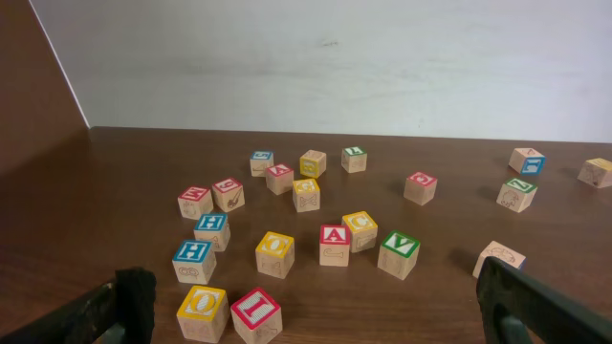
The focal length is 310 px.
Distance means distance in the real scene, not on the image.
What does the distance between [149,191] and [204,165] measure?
97 millimetres

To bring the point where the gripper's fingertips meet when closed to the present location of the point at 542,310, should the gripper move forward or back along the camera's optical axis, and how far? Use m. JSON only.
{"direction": "back", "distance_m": 0.027}

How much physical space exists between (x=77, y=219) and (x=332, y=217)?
1.079 ft

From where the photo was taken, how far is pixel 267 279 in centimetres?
31.0

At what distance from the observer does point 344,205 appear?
418mm

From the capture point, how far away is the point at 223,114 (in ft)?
2.089

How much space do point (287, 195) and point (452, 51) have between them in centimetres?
37.8

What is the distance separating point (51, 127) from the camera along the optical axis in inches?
23.76

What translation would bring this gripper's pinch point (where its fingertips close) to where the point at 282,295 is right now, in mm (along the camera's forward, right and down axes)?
(198, -22, 83)

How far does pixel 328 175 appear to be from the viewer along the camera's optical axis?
1.596ft

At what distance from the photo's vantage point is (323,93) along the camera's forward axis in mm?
592

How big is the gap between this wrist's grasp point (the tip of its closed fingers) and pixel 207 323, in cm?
18.2

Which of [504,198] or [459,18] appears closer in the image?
[504,198]

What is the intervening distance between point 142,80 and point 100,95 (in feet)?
0.354

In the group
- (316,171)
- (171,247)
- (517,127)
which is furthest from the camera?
(517,127)

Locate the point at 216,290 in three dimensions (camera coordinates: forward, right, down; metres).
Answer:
(0.262, -0.076, 0.100)

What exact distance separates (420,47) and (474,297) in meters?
0.413

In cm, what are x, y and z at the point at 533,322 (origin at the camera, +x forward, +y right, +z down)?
(7.1, 5.2, 3.4)

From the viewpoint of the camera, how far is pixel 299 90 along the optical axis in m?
0.594

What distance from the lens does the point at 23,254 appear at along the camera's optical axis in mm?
345

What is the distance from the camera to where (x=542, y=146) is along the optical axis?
0.569 meters

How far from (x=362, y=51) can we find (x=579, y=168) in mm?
404

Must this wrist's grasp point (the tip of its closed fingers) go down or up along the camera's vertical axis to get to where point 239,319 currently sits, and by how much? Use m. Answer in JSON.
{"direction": "down", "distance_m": 0.081}

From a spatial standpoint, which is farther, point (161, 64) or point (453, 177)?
point (161, 64)

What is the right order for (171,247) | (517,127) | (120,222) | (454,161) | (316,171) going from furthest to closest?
1. (517,127)
2. (454,161)
3. (316,171)
4. (120,222)
5. (171,247)

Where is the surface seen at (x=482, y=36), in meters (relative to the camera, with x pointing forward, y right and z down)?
(0.512, 0.292, -0.227)

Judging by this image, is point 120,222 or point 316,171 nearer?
point 120,222
